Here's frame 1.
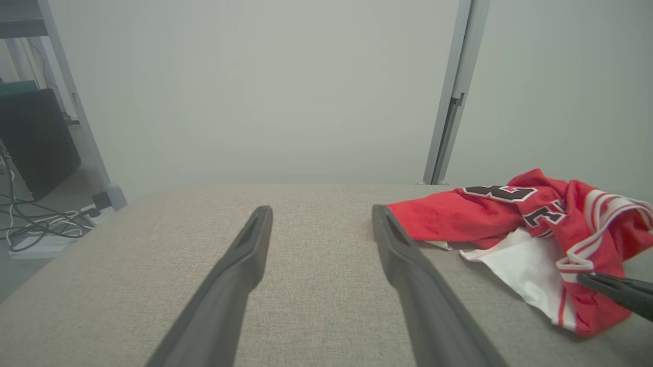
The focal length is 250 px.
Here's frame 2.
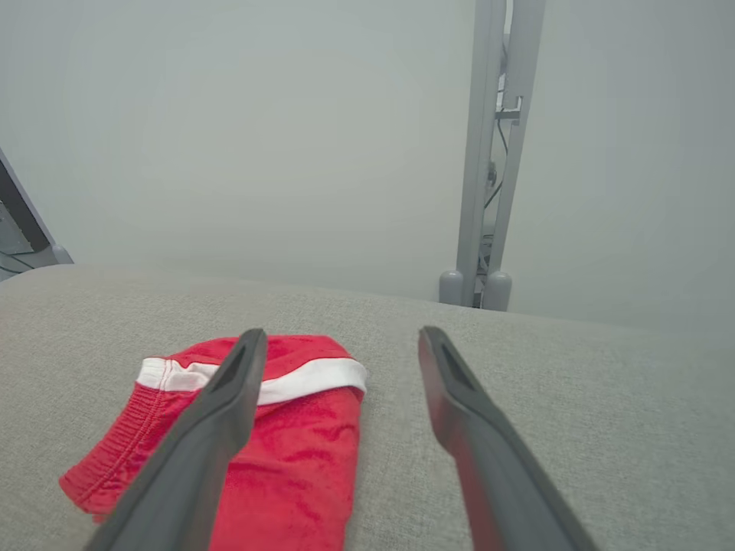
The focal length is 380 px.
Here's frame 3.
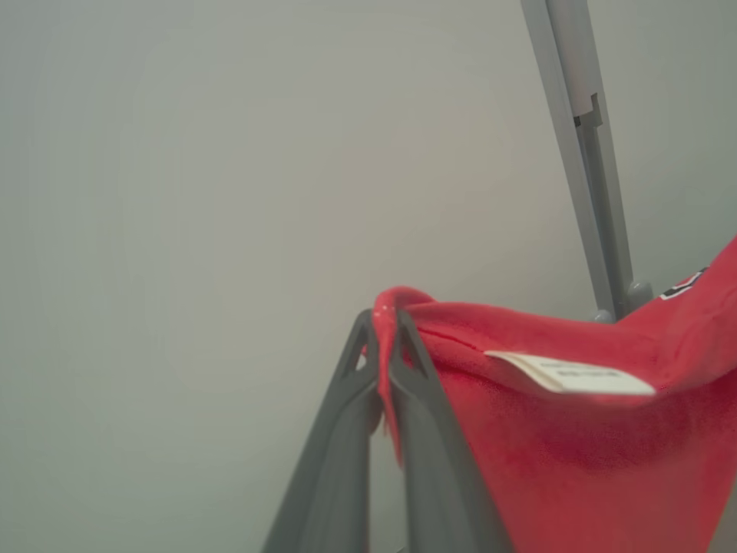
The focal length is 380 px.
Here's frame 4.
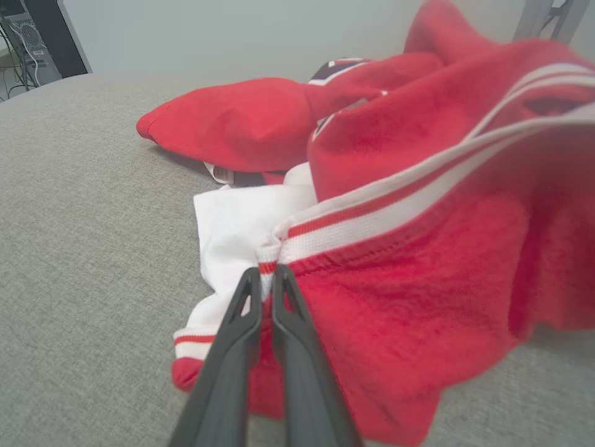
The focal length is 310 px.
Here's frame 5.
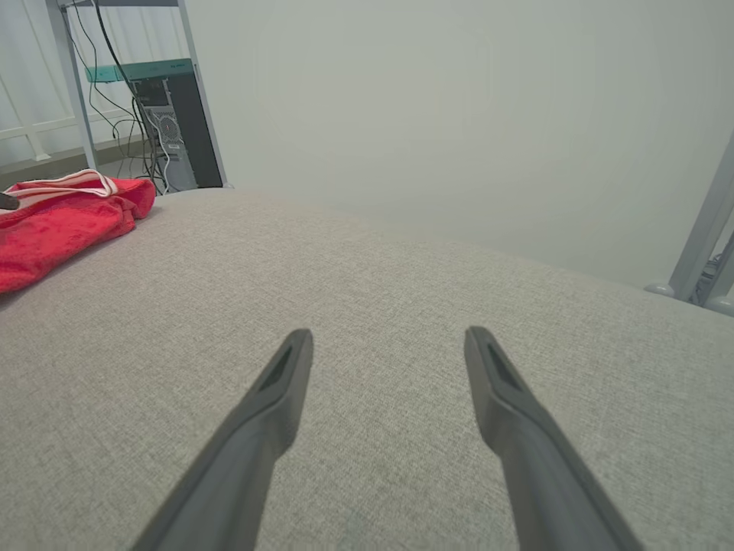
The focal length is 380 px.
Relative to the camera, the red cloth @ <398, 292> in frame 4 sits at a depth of 9.2 centimeters.
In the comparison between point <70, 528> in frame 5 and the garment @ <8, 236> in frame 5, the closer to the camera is point <70, 528> in frame 5.
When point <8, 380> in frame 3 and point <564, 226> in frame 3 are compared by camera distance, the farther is point <564, 226> in frame 3.
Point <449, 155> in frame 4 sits 8.6 centimeters from the camera.
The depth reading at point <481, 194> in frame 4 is 9.1 centimeters.
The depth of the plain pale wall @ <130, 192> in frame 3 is 28.3 centimeters.
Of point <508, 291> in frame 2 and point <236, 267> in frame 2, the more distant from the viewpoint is point <236, 267> in frame 2.
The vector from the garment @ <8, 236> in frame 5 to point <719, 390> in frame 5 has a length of 47.5 centimeters.
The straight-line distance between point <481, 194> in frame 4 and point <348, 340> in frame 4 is 5.5 centimeters.
